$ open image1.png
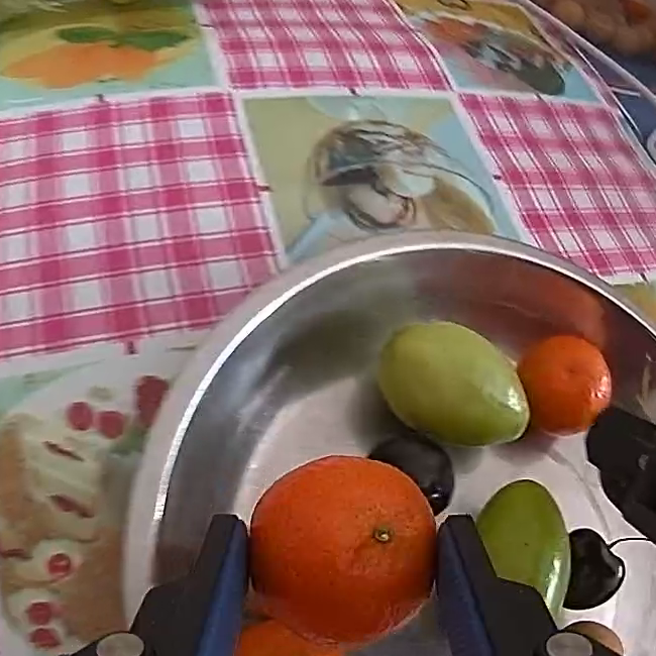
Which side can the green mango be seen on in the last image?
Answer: right
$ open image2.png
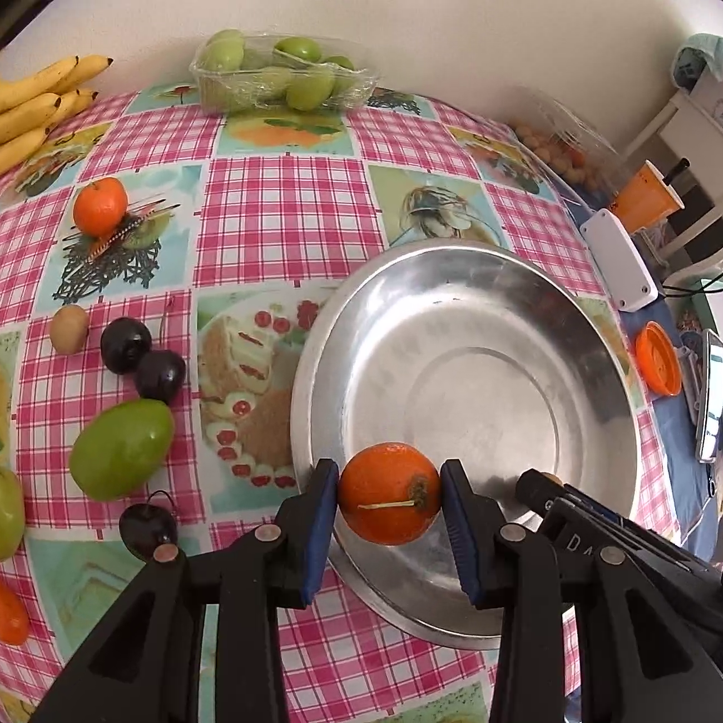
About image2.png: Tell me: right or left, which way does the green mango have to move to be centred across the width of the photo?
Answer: right
